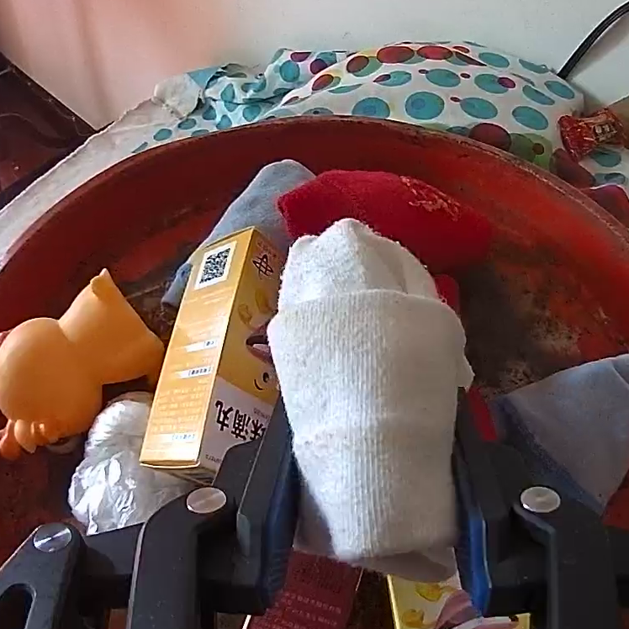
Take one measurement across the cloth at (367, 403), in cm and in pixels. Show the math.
Actual span ≈ 3.2 cm
Edges: (288, 415), (457, 390)
Apparent span = √((457 - 288)² + (415 - 390)²) = 171 px
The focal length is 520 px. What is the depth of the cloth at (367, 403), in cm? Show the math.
Depth = focal length · actual span / apparent span = 520 · 3.2 / 171 = 9.7 cm
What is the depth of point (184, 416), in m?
0.140
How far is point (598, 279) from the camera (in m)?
0.242
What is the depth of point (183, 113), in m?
0.595
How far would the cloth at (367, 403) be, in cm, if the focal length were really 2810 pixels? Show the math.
Depth = focal length · actual span / apparent span = 2810 · 3.2 / 171 = 52.6 cm
